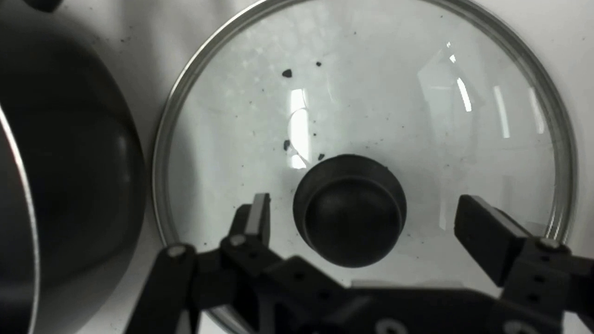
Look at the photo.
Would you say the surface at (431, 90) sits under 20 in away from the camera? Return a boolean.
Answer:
True
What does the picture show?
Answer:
A black gripper is positioned over a clear lid with a black knob, beside a dark pot or pan.
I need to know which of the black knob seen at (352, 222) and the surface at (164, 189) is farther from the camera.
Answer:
The surface at (164, 189).
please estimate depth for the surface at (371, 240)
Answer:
6.4 in.
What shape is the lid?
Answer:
Round.
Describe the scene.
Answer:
A clear lid with a metal rim and a black knob lies on a pale surface, with a few dark specks visible near the knob. Part of a dark pot or pan is at the left edge. The black fingers of a gripper reach in from the bottom.
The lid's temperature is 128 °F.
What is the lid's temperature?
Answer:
The lid's temperature is 128 °F.
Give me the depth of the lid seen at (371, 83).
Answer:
8.0 in.
